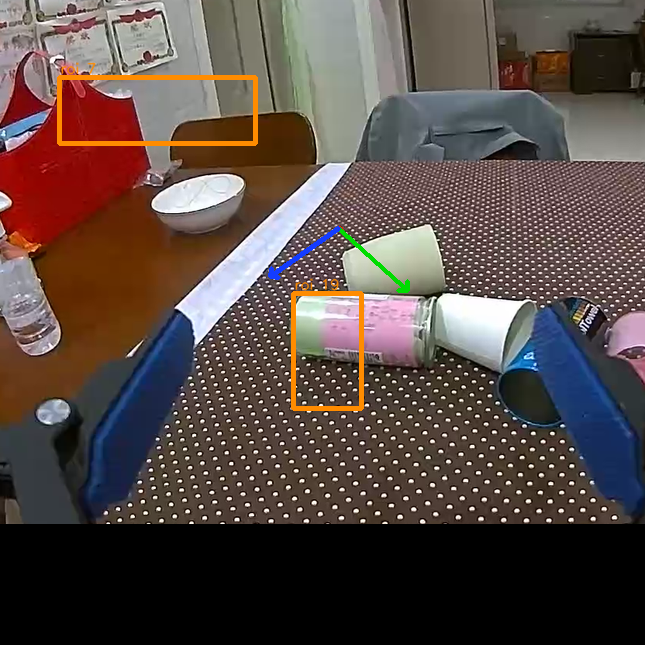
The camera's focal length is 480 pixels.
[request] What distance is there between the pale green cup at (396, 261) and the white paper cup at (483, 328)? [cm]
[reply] 14.0 cm
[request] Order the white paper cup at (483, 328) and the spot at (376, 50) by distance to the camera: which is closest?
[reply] the white paper cup at (483, 328)
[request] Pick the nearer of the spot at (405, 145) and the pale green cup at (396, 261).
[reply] the pale green cup at (396, 261)
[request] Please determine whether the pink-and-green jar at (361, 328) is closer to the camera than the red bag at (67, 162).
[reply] yes
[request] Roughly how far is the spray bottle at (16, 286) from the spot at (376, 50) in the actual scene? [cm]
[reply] 233.6 cm
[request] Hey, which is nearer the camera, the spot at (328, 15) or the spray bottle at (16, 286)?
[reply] the spray bottle at (16, 286)
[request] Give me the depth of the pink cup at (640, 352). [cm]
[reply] 32.4 cm
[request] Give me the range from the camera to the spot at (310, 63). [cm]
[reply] 240.6 cm
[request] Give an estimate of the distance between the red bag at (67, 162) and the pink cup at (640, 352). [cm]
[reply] 98.7 cm
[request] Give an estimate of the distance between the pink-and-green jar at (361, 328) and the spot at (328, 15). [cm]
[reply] 227.2 cm
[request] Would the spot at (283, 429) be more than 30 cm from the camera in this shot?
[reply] yes
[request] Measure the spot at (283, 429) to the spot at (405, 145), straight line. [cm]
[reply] 87.9 cm
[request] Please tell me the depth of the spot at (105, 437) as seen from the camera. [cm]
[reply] 7.6 cm
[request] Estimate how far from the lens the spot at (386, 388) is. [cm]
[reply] 43.2 cm
